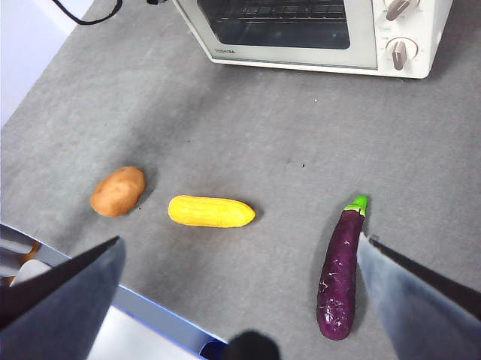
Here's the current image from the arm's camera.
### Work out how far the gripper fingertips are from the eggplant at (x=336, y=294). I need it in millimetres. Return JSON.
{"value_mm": 271}

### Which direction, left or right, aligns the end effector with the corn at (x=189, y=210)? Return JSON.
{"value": "left"}

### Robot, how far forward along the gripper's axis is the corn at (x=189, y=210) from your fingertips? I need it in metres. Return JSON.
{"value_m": 0.321}

